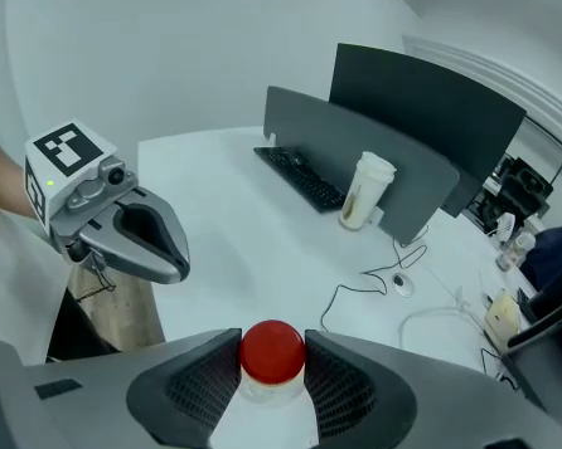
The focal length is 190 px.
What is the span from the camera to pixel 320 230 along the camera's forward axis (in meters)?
0.485

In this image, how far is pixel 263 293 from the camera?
0.341 metres

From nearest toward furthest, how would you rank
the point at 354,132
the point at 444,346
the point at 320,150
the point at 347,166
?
the point at 444,346, the point at 354,132, the point at 347,166, the point at 320,150

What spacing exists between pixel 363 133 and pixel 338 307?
45.0cm

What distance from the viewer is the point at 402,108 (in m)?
0.462

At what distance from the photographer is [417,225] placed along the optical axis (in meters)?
0.424

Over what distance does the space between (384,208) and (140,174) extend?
786 millimetres

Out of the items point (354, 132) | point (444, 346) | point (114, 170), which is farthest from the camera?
point (354, 132)

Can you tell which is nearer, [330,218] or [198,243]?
[198,243]

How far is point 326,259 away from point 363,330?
0.169 m

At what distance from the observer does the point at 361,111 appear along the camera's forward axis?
0.575m

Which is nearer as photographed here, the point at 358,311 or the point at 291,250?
the point at 358,311

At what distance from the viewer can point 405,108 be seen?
17.94 inches

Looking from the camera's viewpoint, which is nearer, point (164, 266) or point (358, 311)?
point (164, 266)

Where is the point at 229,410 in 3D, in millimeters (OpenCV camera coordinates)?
(-73, 264, 194)

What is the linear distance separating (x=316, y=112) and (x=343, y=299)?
574 millimetres

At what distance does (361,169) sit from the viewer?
408mm

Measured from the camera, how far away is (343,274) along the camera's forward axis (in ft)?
1.298

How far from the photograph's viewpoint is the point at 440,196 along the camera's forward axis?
0.359 meters

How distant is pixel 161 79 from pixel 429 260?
154.2 centimetres

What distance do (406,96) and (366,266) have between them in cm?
49.7

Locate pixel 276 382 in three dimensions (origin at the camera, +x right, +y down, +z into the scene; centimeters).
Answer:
(-0.2, 8.9, 8.6)

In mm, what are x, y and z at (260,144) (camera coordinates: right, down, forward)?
(-95, -373, 844)
